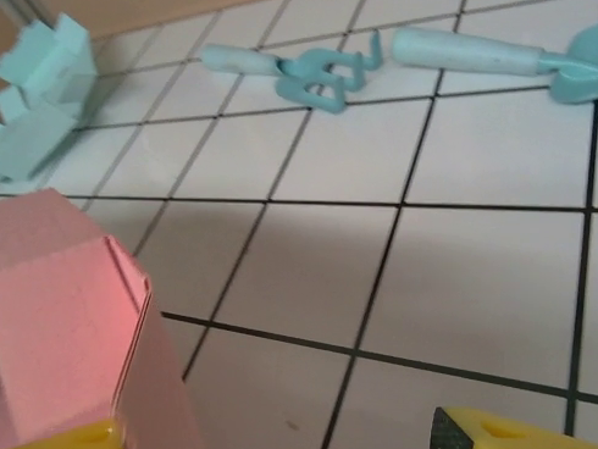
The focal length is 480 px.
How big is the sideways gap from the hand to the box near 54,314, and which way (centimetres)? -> left 6.4 centimetres
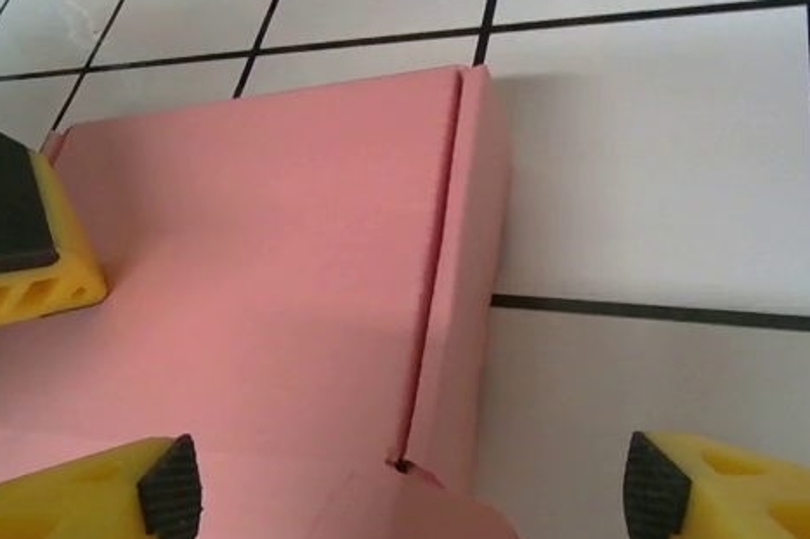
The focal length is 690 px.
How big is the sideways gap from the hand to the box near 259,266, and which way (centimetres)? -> left 3.6 centimetres
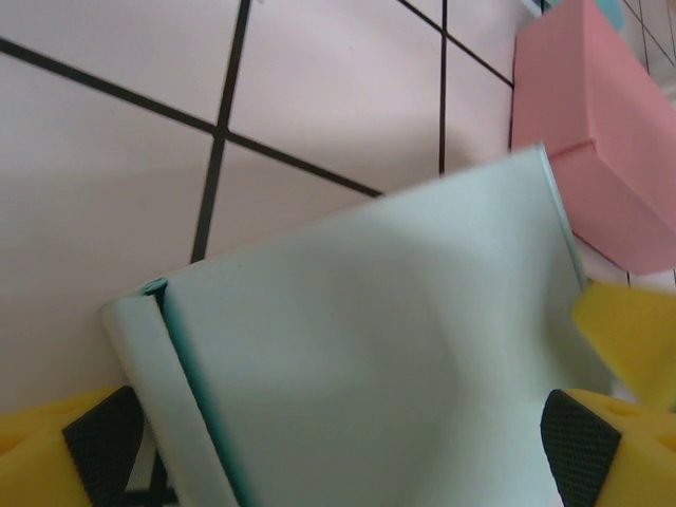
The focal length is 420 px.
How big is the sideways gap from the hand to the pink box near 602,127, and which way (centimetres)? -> right 12.4 centimetres
